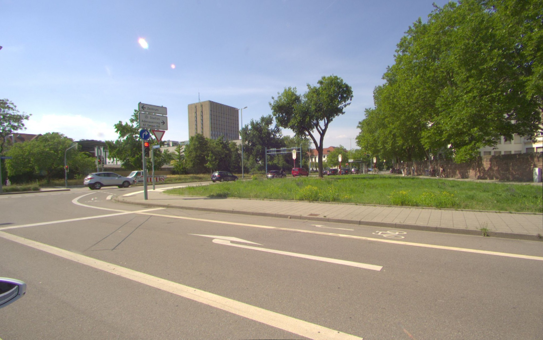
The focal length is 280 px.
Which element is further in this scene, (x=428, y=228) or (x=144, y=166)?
(x=144, y=166)

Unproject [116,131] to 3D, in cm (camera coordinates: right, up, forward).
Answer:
(-3102, 834, 5533)

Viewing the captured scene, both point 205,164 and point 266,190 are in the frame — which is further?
point 205,164

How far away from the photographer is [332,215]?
946cm

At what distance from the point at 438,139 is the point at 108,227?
33069mm

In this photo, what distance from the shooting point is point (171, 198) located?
51.6 feet

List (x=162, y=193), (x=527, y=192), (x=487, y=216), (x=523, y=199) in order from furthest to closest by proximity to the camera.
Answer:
(x=162, y=193), (x=527, y=192), (x=523, y=199), (x=487, y=216)

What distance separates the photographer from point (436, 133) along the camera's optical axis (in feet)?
106

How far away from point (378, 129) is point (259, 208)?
139 ft

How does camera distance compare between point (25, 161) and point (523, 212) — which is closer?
point (523, 212)

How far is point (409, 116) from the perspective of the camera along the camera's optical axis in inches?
1324

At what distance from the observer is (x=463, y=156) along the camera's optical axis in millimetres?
28432

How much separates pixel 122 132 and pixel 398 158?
62.5 metres

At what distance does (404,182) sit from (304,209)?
14.7 metres

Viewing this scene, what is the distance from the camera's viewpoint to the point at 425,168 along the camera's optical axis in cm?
4152

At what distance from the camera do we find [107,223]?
8888 millimetres

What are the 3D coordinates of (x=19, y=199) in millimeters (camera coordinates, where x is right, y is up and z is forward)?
(-15656, -1447, 17233)

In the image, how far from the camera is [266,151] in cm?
7820

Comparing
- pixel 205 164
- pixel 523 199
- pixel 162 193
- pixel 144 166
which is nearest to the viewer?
pixel 523 199

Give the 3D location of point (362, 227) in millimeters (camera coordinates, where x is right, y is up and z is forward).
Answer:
(2622, -1455, 8052)

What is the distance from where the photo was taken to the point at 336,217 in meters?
9.03

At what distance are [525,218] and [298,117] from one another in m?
21.3

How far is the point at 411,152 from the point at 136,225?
57.6 metres
